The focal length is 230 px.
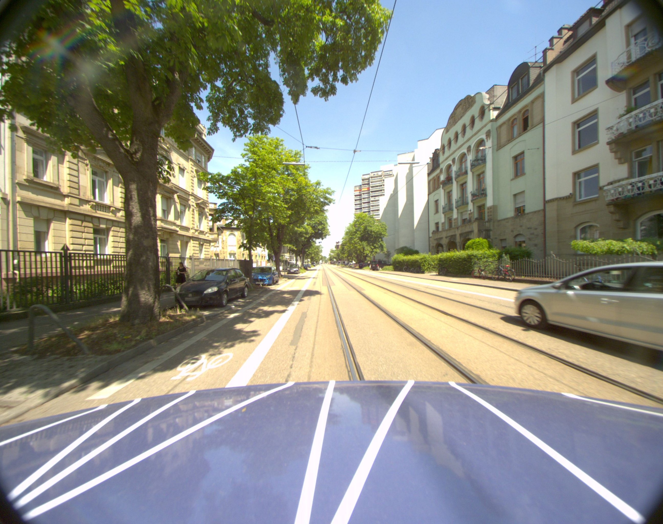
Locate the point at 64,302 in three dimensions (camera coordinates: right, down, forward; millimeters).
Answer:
(-8974, 1250, 7794)

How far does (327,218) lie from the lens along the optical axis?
4860 centimetres

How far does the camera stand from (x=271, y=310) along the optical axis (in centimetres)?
864

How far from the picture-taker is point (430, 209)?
3749 cm

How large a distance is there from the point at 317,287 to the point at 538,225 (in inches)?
729

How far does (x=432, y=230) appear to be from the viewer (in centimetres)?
3682

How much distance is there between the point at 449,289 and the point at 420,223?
3373cm

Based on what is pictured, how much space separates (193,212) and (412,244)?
4176 cm

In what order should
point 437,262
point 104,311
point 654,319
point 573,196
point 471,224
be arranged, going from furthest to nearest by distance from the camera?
1. point 437,262
2. point 471,224
3. point 573,196
4. point 104,311
5. point 654,319

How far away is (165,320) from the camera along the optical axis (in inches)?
238

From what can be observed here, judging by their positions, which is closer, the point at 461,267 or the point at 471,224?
the point at 461,267

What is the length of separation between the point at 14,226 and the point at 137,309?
487 inches

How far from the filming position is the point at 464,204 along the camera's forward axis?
2872 cm

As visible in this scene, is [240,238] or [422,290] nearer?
[422,290]

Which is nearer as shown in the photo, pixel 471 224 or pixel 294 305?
pixel 294 305

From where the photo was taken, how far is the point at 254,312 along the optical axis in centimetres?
856

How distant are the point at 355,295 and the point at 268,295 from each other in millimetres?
5104

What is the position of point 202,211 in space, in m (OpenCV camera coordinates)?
(-15.64, -6.39, 28.02)

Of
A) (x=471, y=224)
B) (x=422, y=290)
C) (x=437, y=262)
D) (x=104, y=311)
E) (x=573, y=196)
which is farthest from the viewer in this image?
(x=437, y=262)

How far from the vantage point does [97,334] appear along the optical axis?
520cm

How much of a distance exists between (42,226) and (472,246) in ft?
91.8

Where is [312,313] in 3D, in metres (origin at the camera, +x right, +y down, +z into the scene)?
(-0.68, 1.62, 7.72)

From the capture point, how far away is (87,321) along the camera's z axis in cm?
688
